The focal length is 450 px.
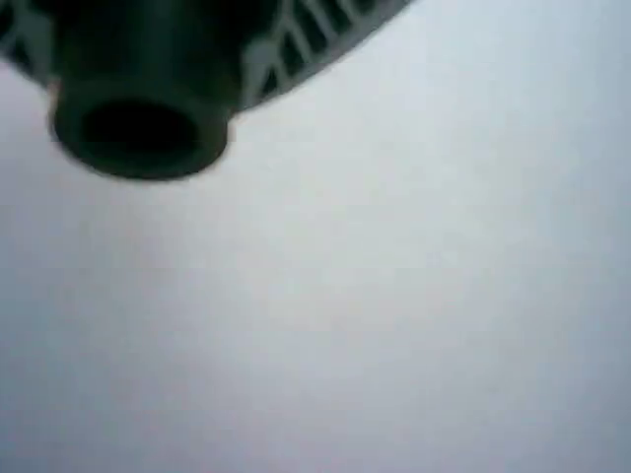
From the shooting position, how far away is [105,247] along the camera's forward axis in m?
0.167

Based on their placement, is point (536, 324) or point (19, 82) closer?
point (19, 82)

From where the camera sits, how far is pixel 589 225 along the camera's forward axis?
0.184 meters

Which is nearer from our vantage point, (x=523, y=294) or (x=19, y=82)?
(x=19, y=82)

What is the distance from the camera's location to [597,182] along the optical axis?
0.177 m

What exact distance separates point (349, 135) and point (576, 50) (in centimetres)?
8.3

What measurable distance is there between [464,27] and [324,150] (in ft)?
0.198

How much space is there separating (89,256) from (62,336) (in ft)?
0.128

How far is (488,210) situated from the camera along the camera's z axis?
0.177m

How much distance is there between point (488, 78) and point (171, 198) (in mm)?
119

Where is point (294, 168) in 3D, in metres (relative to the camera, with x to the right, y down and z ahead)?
(-0.006, -0.022, 0.162)

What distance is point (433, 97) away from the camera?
0.511 ft

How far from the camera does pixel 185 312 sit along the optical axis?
18.2 centimetres

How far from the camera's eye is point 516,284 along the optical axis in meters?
0.193

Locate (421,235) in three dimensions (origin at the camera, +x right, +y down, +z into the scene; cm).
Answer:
(4.5, 0.2, 17.8)

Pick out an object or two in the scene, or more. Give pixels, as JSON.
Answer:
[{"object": "black tubular sleeve", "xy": [139, 133]}]

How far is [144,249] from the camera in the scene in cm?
16.9
